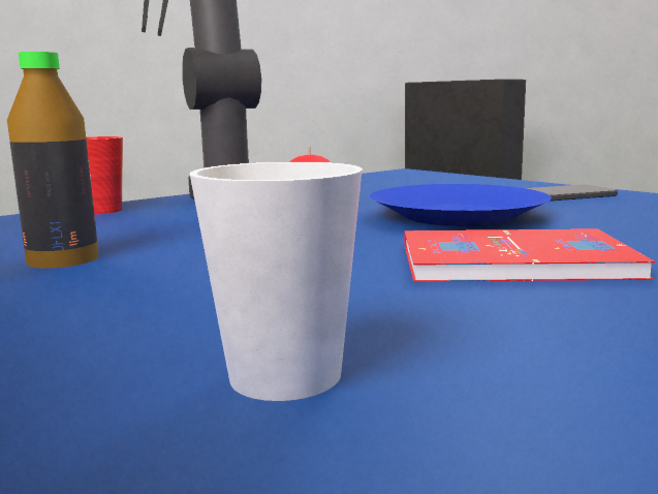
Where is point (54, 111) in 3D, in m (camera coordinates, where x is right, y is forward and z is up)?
(-0.226, 0.540, 0.112)

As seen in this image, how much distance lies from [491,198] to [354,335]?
483 mm

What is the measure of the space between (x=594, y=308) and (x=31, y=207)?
17.81 inches

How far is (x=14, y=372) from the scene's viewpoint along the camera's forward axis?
347mm

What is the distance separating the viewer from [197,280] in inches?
20.15

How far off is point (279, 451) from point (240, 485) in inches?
1.02

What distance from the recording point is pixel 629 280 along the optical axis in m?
0.480

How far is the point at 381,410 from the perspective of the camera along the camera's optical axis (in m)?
0.291

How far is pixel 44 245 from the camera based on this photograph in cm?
55.7

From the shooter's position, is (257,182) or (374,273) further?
(374,273)

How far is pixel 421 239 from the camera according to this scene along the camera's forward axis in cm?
57.2

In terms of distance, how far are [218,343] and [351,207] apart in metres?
0.135

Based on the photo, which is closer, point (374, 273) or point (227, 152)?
point (374, 273)

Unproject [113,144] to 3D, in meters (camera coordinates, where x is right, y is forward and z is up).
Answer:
(-0.267, 0.810, 0.127)

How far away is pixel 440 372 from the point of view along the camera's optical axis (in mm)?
329

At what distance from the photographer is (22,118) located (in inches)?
21.06

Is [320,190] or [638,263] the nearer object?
[320,190]

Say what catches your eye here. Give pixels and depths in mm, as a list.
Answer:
- bottle (51,167): 544 mm
- cup (280,271): 282 mm
- plate (460,201): 824 mm
- book (522,255): 505 mm
